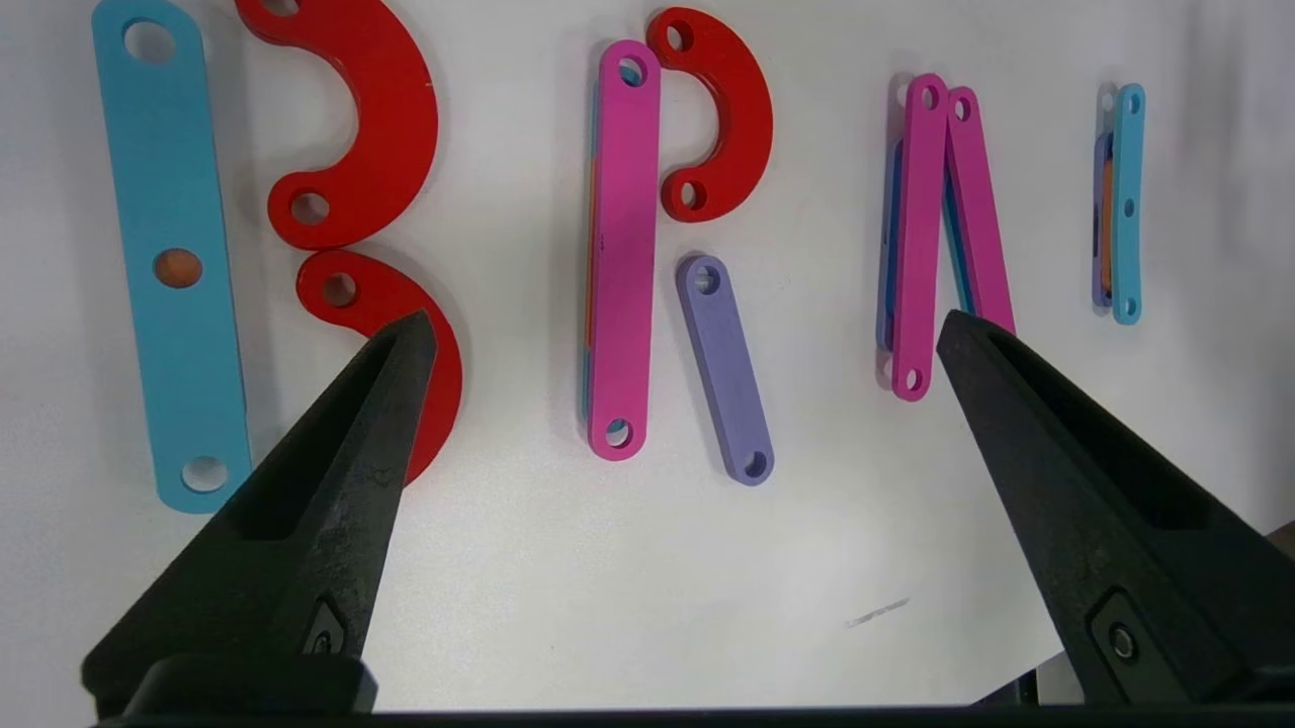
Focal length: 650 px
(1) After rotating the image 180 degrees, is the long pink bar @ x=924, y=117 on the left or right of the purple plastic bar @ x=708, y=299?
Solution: left
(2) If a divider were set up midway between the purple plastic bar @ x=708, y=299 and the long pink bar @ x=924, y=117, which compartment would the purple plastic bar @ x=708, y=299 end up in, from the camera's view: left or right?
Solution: left
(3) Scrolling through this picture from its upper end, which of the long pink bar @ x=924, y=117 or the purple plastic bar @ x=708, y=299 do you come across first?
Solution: the long pink bar
